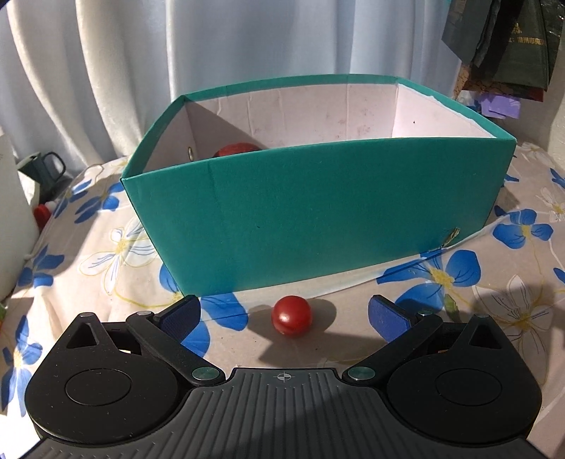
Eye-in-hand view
Along the camera's viewing axis, the green cardboard box near (x=318, y=198) is 0.145 m out.
The small red tomato near (x=291, y=315) is approximately 0.026 m in width.
Straight-line distance, the green cardboard box near (x=318, y=198) to the small red tomato near (x=291, y=315): 0.072 m.
